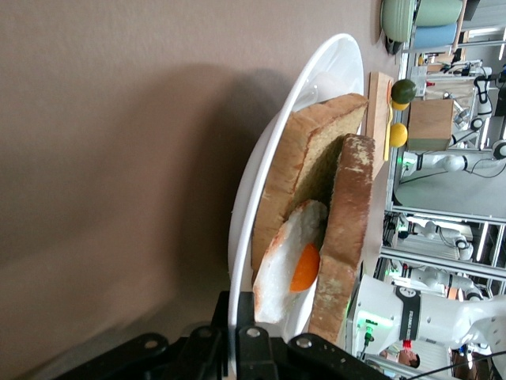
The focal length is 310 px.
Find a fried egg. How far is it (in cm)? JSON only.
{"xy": [288, 262], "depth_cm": 17.4}
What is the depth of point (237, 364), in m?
0.094
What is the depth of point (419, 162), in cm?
241.1
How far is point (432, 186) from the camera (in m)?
2.365
